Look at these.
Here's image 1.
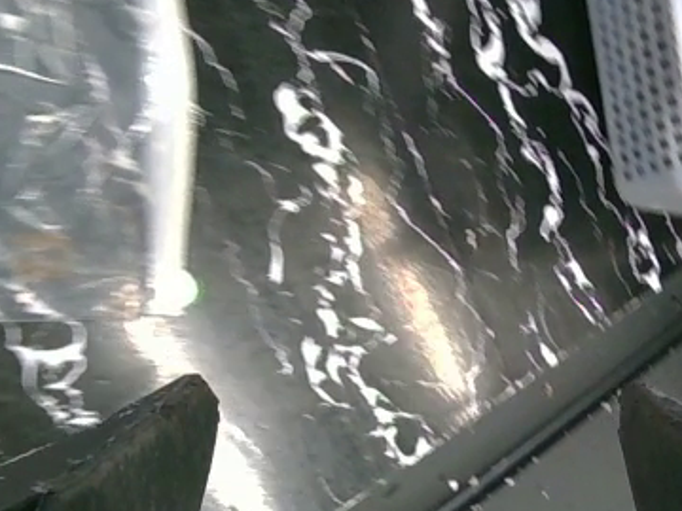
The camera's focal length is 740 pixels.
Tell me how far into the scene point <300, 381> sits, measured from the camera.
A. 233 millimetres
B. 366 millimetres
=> B.
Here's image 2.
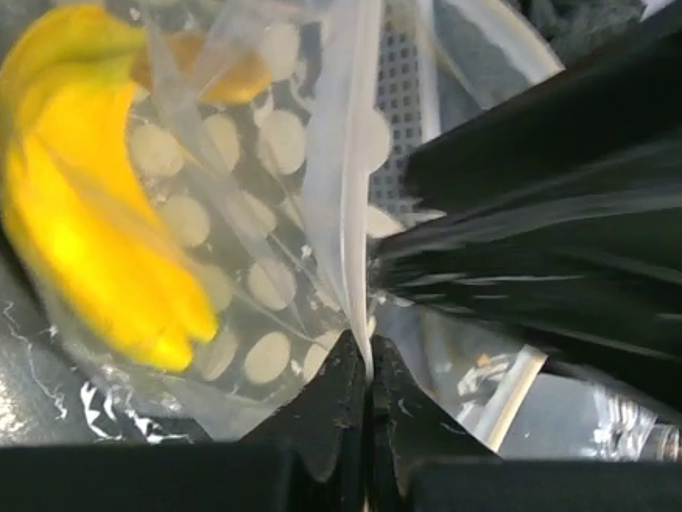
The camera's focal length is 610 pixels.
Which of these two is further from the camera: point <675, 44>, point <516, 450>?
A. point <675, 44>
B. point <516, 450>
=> B.
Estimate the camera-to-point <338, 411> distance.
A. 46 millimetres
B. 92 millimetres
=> B.
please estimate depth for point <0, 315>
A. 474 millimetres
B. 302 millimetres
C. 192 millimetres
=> B.
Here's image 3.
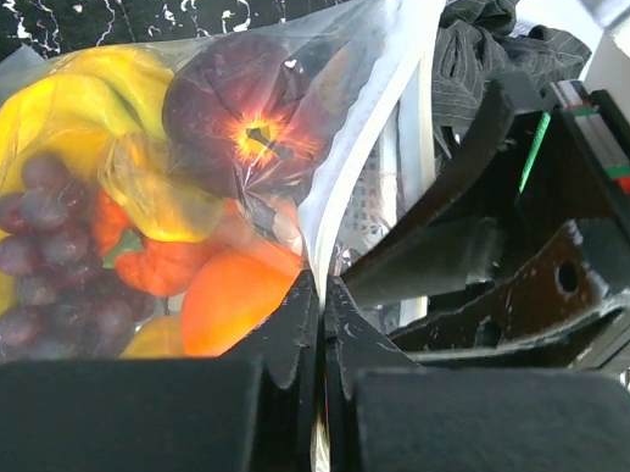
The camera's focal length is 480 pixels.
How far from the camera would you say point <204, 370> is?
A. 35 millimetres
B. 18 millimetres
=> A.
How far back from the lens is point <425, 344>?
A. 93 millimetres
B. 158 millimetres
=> B.
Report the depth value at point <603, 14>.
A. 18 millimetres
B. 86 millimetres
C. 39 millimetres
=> B.
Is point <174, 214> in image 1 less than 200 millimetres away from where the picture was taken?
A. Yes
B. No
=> B.
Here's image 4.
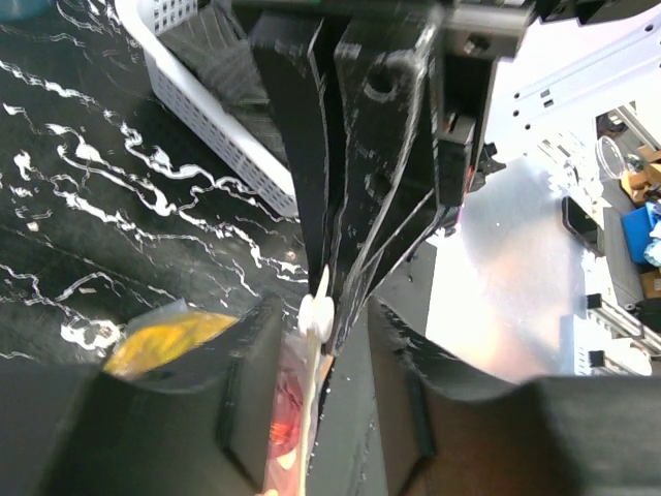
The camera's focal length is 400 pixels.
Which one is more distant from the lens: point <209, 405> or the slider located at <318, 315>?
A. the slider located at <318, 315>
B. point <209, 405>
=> A.
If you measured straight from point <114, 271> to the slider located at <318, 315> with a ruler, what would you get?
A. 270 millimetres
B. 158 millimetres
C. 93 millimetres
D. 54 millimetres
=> A.
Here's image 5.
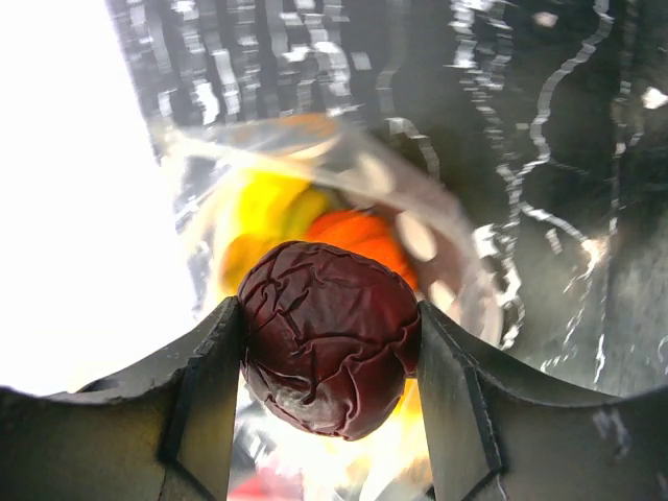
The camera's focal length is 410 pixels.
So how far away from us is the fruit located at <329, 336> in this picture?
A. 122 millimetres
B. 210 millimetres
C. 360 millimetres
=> A.
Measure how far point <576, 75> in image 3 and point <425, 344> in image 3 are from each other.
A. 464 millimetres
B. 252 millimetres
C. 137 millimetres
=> A.
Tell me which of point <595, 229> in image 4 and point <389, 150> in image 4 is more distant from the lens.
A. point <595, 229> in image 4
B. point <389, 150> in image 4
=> A.
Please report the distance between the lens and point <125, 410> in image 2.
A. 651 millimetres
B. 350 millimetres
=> B.
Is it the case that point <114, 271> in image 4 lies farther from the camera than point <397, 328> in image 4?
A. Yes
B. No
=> A.
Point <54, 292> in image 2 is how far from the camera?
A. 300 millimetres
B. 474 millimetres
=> A.
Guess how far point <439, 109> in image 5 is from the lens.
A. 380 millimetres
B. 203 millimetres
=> B.
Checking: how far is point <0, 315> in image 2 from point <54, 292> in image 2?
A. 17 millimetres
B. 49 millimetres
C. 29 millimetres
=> C.
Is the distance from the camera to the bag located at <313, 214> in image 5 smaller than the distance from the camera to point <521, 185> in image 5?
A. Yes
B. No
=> B.
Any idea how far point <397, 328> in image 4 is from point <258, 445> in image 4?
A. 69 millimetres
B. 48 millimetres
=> B.
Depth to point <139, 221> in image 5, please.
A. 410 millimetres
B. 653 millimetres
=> B.
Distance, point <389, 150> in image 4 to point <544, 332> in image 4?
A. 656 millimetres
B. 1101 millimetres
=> A.
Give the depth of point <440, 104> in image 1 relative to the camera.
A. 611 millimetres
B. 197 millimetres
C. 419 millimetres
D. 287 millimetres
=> C.
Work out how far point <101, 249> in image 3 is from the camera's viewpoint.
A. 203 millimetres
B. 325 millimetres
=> A.
